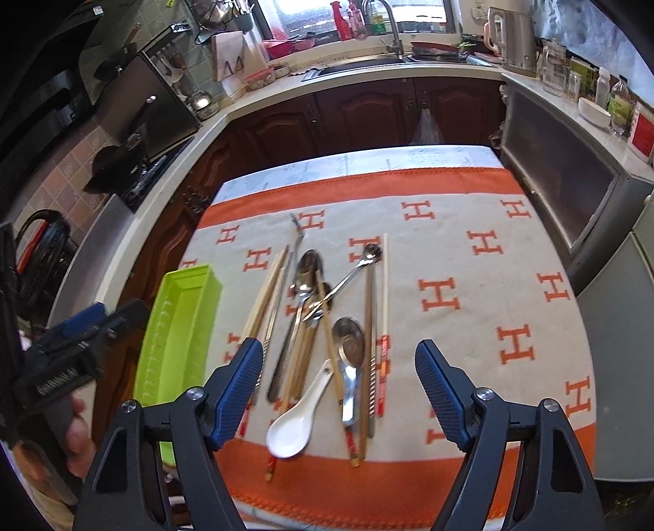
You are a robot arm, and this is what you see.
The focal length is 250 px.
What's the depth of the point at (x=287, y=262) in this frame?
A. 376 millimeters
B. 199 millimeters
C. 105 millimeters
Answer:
A.
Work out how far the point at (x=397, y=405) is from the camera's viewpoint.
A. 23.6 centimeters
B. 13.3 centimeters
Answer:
A.
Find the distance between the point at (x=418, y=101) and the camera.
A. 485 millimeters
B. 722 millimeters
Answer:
B.
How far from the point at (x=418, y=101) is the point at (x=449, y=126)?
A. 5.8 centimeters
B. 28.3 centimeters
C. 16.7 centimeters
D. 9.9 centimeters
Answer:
C.
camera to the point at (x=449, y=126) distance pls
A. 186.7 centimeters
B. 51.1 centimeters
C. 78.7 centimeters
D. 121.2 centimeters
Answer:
C.
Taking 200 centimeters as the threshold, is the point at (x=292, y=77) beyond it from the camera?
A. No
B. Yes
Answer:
A.
